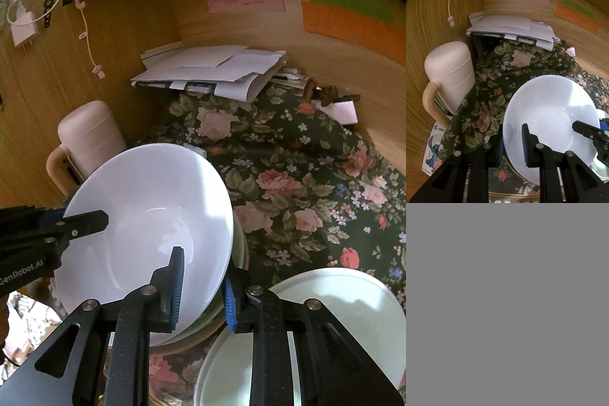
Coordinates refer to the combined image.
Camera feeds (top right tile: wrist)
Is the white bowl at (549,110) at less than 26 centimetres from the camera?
yes
